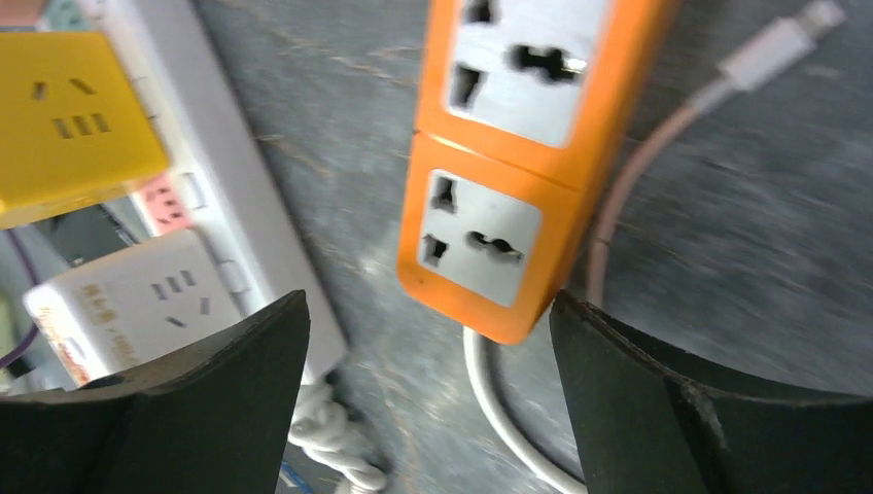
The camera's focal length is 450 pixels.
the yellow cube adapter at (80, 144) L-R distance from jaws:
Left 133 mm.
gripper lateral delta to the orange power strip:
Right 20 mm.
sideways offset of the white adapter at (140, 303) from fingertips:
Left 116 mm.
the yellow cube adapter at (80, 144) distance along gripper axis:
55 mm.
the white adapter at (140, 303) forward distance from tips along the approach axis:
14 mm.
